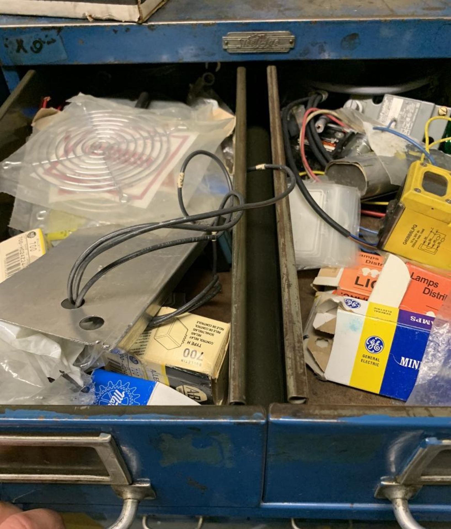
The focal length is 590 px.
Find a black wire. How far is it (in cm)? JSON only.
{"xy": [170, 223], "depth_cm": 42.6}
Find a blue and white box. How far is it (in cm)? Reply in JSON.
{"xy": [135, 391], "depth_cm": 41.1}
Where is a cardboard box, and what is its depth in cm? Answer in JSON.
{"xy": [379, 337], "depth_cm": 47.6}
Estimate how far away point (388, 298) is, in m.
0.49
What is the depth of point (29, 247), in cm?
48.9
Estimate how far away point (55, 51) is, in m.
0.57
